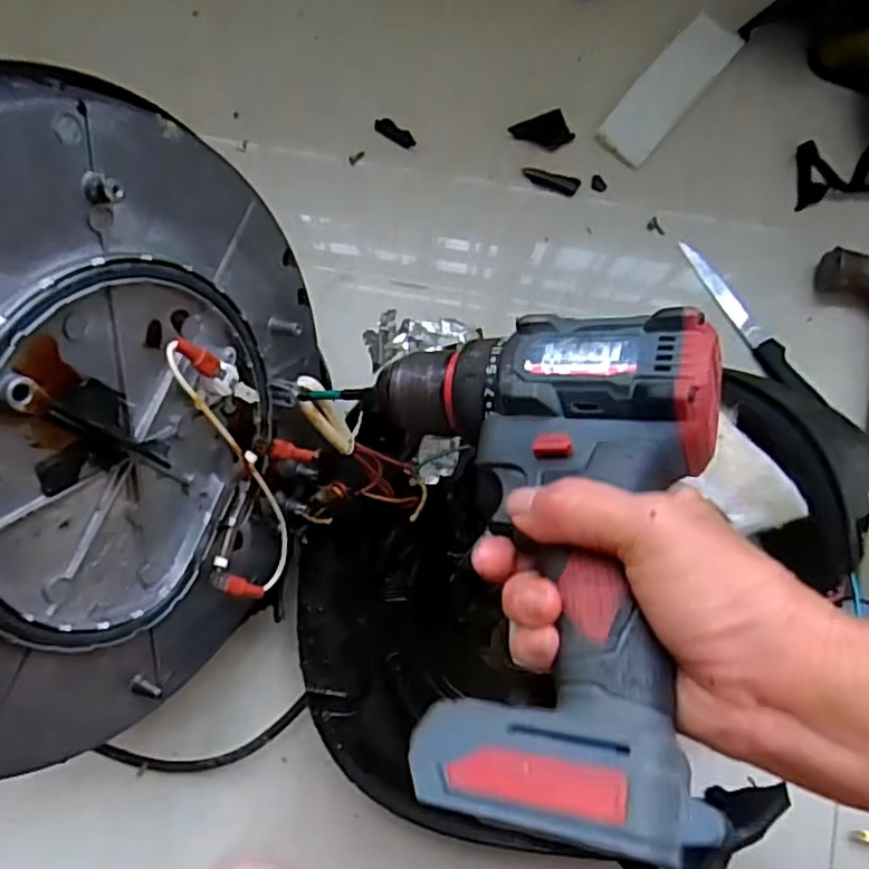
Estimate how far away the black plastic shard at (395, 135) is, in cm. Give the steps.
Edge pixels: (374, 120), (415, 145)
True span ≈ 3.5 cm
Span in the image = √((415 − 374)² + (145 − 120)²) = 48 px
Focal length ≈ 710 px
Distance = focal length × true span ÷ span in the image = 710 × 3.5 ÷ 48 = 51.8 cm
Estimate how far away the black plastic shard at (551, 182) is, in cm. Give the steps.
Edge pixels: (521, 172), (580, 186)
True span ≈ 4.4 cm
Span in the image = √((580 − 521)² + (186 − 172)²) = 61 px
Distance = focal length × true span ÷ span in the image = 710 × 4.4 ÷ 61 = 51.2 cm
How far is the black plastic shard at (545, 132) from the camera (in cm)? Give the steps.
Edge pixels: (512, 137), (564, 117)
True span ≈ 4.0 cm
Span in the image = √((564 − 512)² + (137 − 117)²) = 56 px
Distance = focal length × true span ÷ span in the image = 710 × 4.0 ÷ 56 = 50.7 cm
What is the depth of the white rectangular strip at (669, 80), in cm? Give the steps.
Edge pixels: (723, 26), (615, 154)
True span ≈ 12.2 cm
Span in the image = √((723 − 615)² + (154 − 26)²) = 167 px
Distance = focal length × true span ÷ span in the image = 710 × 12.2 ÷ 167 = 51.9 cm
